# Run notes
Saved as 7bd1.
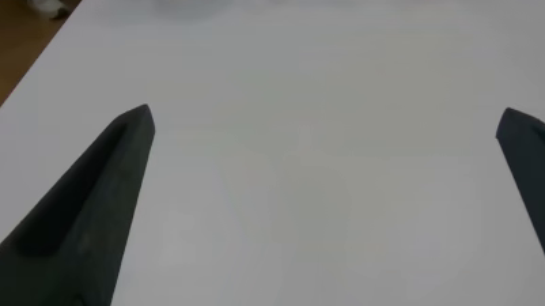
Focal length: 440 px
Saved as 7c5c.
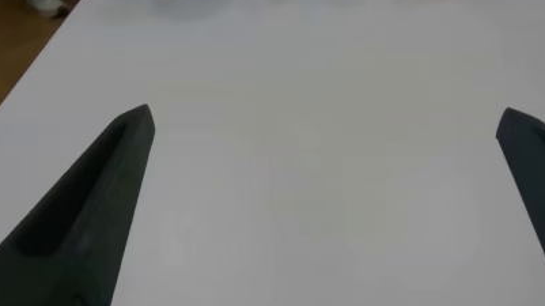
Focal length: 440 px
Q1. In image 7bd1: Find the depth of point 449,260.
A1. 9.8 inches

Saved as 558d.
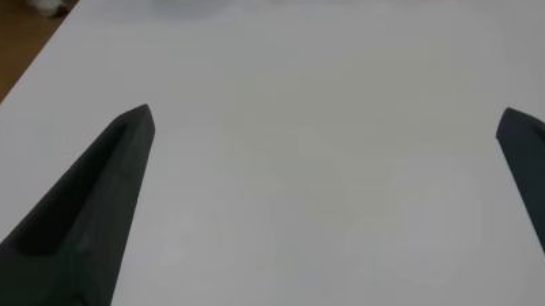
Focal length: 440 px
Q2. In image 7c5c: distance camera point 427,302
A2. 9.1 inches

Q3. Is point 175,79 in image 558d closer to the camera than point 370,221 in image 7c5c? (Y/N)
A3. N

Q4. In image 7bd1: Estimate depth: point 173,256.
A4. 10.3 inches

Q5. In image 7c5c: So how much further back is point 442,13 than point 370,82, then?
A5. 3.0 inches

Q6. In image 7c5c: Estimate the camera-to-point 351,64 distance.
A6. 15.3 inches

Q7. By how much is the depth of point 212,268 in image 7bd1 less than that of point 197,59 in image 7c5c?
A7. 5.9 inches

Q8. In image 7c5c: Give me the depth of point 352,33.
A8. 16.7 inches

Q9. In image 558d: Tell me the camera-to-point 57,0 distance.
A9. 79.0 inches

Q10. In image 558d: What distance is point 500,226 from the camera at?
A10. 10.3 inches

